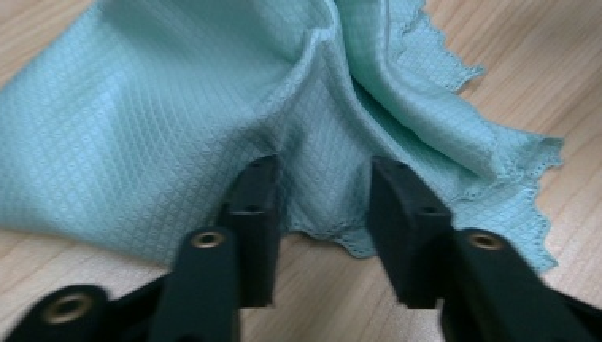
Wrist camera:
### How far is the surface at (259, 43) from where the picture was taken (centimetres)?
10.4

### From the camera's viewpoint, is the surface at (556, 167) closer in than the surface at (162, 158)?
no

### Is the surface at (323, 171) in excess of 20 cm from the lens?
no

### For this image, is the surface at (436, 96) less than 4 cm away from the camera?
no

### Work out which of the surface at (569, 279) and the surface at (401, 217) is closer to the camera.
surface at (401, 217)

